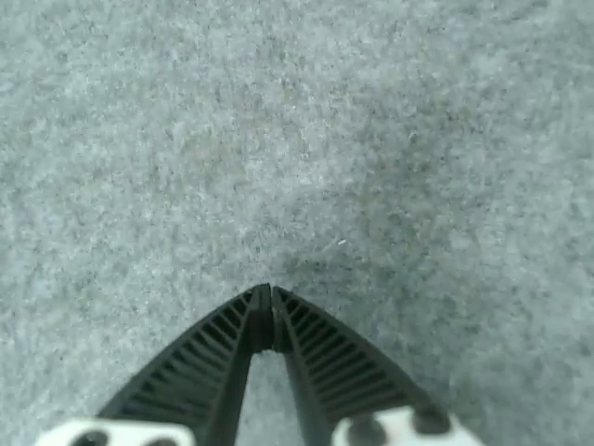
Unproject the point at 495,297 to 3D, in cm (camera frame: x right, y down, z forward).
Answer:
(7.2, 2.7, 15.2)

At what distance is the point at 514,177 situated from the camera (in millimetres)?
165

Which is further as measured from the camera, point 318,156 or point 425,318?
point 318,156

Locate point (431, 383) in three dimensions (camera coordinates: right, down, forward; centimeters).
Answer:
(4.7, 5.5, 14.6)

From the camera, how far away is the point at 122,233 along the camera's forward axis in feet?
0.576

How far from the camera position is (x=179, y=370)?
0.303 feet

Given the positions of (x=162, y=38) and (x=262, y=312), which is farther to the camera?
(x=162, y=38)

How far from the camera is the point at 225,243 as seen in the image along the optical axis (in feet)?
0.555

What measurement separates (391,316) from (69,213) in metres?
0.141

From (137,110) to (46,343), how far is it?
0.106 m

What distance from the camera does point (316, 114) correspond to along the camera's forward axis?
0.183 m

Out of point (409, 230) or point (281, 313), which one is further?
point (409, 230)

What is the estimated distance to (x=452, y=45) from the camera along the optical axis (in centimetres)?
18.6

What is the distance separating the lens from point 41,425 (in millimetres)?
155

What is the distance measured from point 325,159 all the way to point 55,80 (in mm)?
139

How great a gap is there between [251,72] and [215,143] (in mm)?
39

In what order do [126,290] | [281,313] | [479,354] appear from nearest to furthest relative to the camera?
[281,313] → [479,354] → [126,290]

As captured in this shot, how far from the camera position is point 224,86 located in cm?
19.2

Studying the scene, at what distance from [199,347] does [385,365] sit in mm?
43

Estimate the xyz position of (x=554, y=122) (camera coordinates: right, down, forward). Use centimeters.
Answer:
(10.5, -4.1, 17.0)

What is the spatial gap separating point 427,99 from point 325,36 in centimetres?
5.7

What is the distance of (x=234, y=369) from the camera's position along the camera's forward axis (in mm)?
96

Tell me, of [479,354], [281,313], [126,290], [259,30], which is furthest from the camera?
[259,30]
